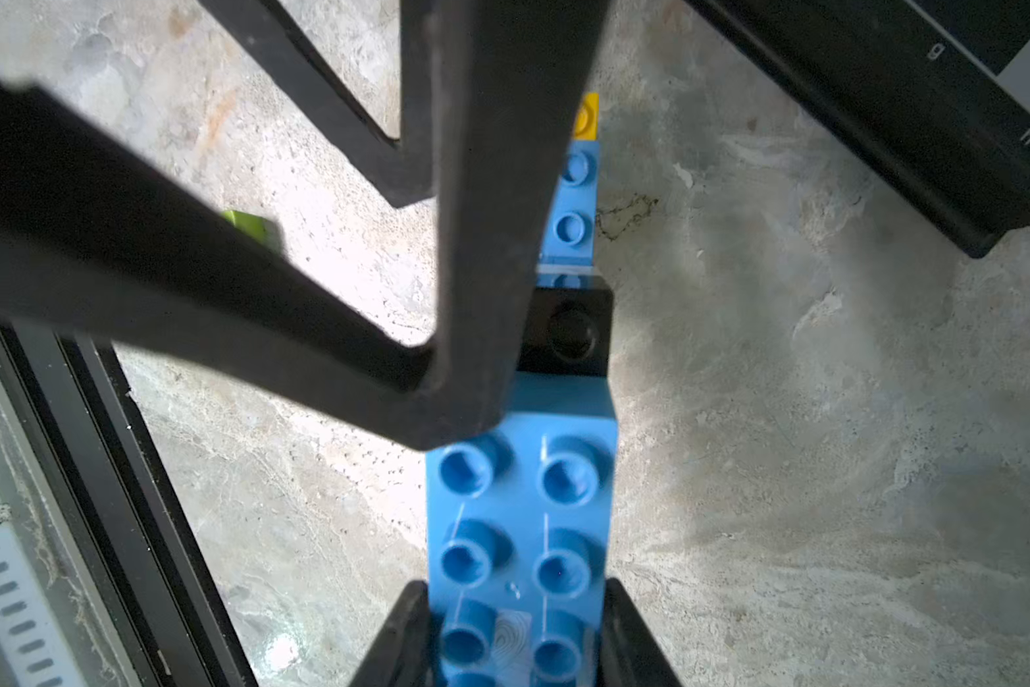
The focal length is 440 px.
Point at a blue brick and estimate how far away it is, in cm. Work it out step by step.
Position in the image: (517, 483)
Opposite edges: (428, 550), (604, 565)
Span in pixels = sqrt((604 - 428)**2 + (565 - 550)**2) = 177 px
Actual span ~ 2.8 cm
Distance = focal length * actual span / span in pixels = 440 * 2.8 / 177 = 7.0 cm
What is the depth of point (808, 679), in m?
0.22
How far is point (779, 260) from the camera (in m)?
0.19
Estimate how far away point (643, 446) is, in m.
0.21
